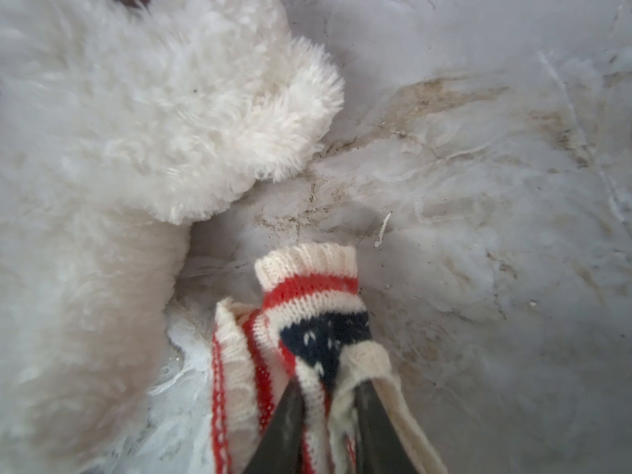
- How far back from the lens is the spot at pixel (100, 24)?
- The depth of the spot at pixel (100, 24) is 8.7 cm.
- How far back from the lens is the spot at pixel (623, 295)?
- The depth of the spot at pixel (623, 295) is 10.7 cm.
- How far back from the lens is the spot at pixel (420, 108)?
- The depth of the spot at pixel (420, 108) is 14.5 cm.
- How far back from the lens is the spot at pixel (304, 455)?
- The depth of the spot at pixel (304, 455) is 7.7 cm.
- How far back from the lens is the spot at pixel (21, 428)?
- The depth of the spot at pixel (21, 428) is 8.2 cm.
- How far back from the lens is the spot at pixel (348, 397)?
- The depth of the spot at pixel (348, 397) is 7.9 cm.
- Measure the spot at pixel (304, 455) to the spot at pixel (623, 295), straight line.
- The Euclidean distance from the spot at pixel (304, 455) to the spot at pixel (623, 295) measures 14.1 cm.
